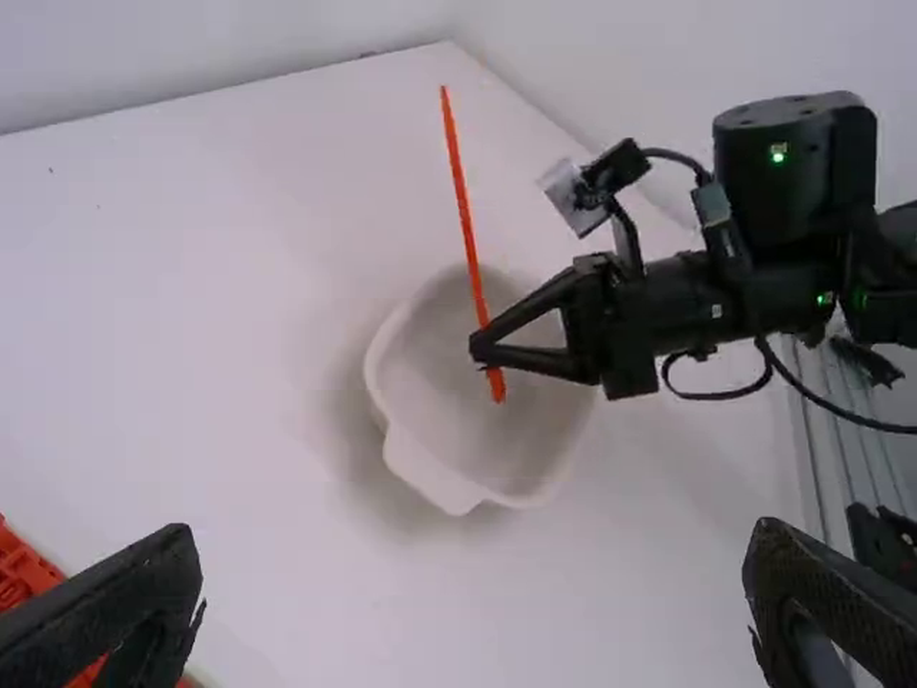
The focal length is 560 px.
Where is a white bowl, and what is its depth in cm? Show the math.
Position in the image: (466, 450)
Opposite edges: (383, 326), (553, 488)
Size in the image = √((553 − 383)² + (488 − 326)²) = 235 px
True size ≈ 14.1 cm
Depth = focal length × true size / size in the image = 560 × 14.1 / 235 = 33.6 cm
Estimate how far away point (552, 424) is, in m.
0.41
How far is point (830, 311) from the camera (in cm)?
30.2
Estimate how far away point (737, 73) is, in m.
0.77
